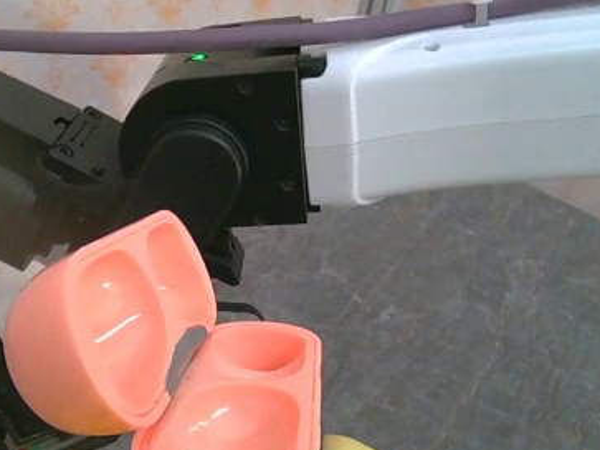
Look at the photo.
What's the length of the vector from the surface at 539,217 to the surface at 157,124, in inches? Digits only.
25.0

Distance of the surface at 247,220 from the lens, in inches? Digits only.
9.2

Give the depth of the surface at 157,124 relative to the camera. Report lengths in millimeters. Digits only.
217

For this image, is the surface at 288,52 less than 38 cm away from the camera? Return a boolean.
true

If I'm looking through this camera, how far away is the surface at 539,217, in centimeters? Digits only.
76.9

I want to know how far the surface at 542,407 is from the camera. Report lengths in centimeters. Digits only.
50.7

